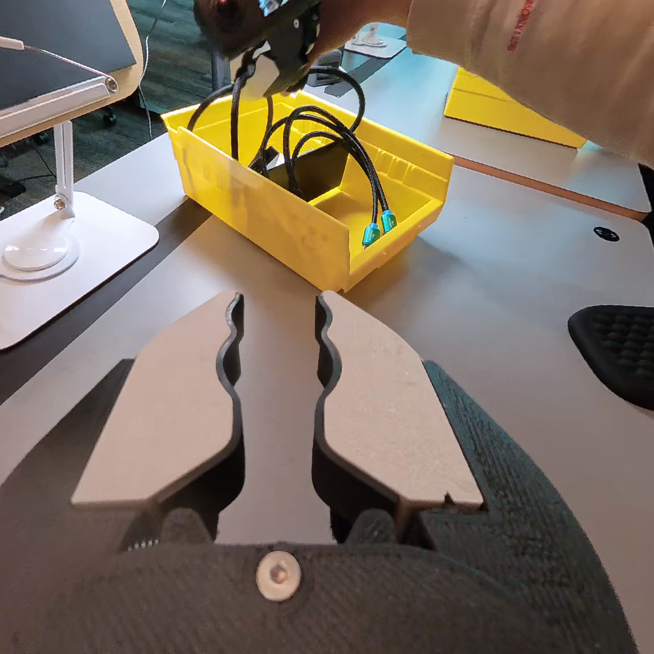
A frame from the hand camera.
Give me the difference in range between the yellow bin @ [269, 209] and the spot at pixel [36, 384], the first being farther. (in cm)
10.3 cm
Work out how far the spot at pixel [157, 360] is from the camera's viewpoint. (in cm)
8.9 cm
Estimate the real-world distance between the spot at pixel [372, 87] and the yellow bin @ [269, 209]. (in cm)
63.4 cm
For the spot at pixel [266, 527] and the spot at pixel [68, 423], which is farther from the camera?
the spot at pixel [266, 527]
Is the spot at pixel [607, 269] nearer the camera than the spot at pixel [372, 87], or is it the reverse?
the spot at pixel [607, 269]
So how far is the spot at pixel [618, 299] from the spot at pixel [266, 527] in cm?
50.1 cm
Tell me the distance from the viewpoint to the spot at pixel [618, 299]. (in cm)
51.1 cm
